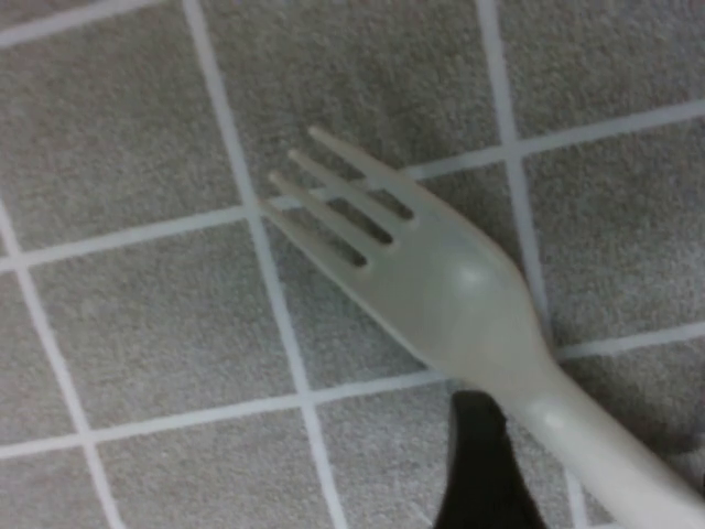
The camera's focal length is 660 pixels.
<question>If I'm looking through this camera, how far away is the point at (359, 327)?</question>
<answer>138 mm</answer>
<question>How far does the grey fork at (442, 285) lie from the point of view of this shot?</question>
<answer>125 mm</answer>
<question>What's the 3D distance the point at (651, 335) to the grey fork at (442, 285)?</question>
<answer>44 mm</answer>
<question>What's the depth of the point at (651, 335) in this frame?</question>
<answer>133 mm</answer>
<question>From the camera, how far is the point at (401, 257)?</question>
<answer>126 mm</answer>
